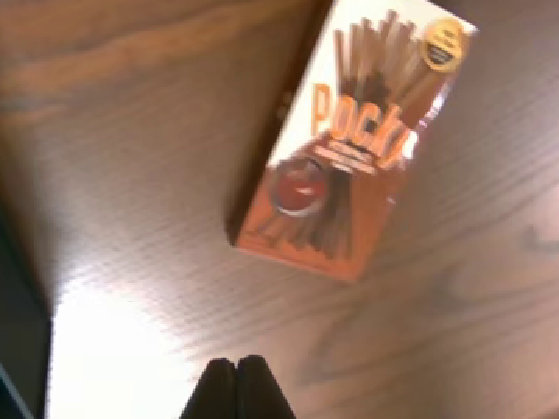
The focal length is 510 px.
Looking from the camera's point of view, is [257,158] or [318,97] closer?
[318,97]

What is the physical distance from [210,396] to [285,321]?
0.239 m

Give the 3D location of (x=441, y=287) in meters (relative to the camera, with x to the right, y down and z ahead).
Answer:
(0.106, 0.051, 0.346)

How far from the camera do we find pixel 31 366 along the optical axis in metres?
0.203

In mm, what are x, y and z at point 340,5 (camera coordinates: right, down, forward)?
(27, -94, 235)

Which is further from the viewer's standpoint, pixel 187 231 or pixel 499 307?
pixel 499 307

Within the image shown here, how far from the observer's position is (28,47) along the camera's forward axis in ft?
0.703

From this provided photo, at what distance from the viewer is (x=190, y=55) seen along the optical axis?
0.240 m

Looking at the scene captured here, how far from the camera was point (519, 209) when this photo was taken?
346 mm

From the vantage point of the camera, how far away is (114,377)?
0.930 feet

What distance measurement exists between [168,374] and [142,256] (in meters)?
0.079

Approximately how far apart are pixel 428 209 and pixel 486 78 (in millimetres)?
82

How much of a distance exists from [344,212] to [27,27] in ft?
0.580

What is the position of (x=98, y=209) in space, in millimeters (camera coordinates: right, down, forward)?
(-92, 0, 249)

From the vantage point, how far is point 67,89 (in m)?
0.226

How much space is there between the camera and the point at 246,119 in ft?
0.856

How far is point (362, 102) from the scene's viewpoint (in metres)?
0.253

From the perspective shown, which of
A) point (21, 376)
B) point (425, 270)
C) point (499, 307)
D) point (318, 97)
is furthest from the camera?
point (499, 307)

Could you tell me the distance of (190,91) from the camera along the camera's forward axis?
246 millimetres

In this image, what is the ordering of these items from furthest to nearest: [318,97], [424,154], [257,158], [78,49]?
[424,154] → [257,158] → [318,97] → [78,49]

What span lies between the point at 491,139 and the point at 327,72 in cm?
13.2

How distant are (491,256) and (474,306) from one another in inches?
1.47

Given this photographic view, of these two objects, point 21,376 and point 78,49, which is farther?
point 78,49
